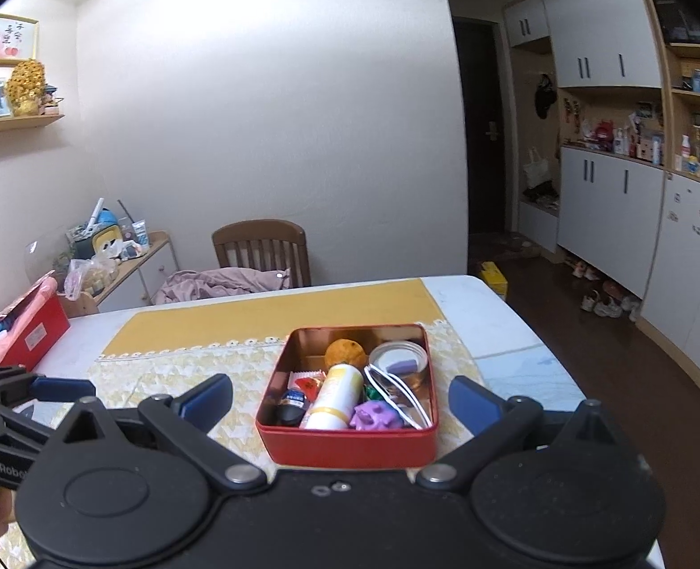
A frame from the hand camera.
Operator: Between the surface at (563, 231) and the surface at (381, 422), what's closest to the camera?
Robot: the surface at (381, 422)
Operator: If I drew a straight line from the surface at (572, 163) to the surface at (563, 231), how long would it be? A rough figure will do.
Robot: approx. 556 mm
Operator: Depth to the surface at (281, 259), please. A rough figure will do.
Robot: approx. 1293 mm
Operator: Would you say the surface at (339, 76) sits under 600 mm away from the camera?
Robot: no
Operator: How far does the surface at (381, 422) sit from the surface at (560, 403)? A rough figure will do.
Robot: approx. 245 mm
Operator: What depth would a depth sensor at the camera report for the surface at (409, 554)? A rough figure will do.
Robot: approx. 36 mm
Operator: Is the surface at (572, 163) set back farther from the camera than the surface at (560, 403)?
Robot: yes
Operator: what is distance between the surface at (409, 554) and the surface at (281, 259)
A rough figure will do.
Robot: approx. 1295 mm
